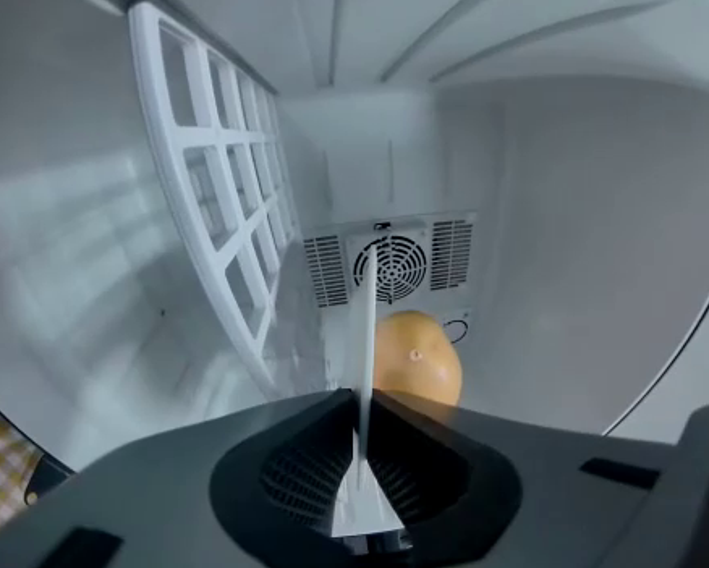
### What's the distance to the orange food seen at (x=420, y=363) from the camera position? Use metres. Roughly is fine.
0.13 metres

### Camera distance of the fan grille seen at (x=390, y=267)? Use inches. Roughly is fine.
10 inches

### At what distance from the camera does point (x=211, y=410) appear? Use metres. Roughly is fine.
0.28 metres

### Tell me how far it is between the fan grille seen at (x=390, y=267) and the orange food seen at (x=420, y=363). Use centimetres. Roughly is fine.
15 centimetres

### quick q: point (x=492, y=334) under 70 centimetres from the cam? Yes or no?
yes

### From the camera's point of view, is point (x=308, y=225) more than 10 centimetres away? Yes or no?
yes

